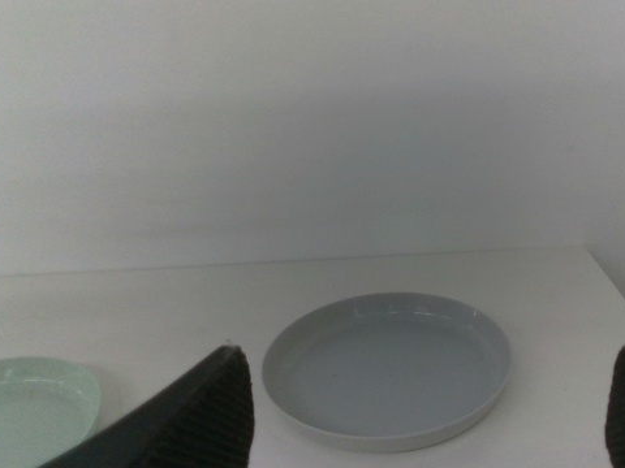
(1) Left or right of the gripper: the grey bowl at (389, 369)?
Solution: left
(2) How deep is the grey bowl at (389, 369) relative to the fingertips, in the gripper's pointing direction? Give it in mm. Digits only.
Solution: 291
